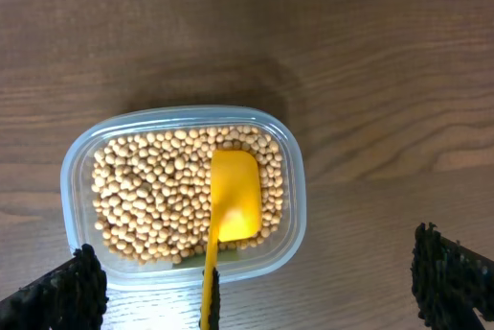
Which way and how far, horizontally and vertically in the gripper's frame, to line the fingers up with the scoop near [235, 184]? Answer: 0.8 centimetres left and 3.4 centimetres down
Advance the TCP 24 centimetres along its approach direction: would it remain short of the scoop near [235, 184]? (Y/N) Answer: N
